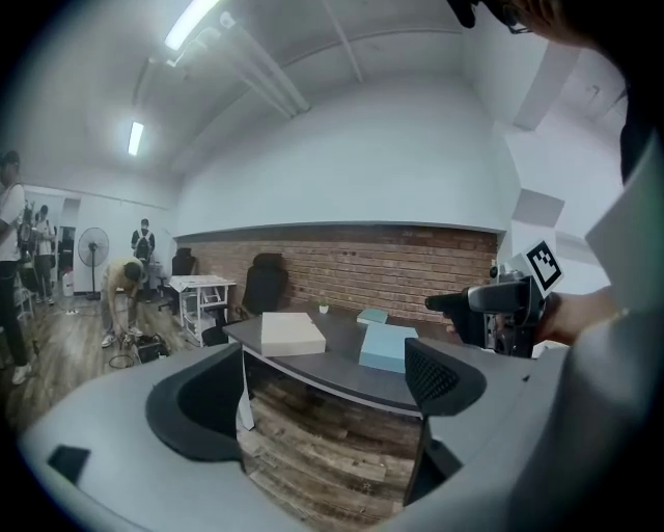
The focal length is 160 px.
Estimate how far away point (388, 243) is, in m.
1.139
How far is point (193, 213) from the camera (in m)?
2.358
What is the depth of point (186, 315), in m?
1.604
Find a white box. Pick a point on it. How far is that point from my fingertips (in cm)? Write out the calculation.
Where the fingertips would meet: at (340, 337), depth ≈ 11.0 cm
White box: at (292, 333), depth ≈ 60.5 cm
Forward = object depth − fingertip depth = 60.5 − 11.0 = 49.5 cm
Right of the fingertips ≈ -16.1 cm
Down from the fingertips ≈ 22.3 cm
Straight-line distance = √(forward² + right² + down²) = √(49.5² + (-16.1)² + 22.3²) = 56.6 cm
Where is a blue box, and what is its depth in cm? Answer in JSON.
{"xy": [387, 345], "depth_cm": 55.7}
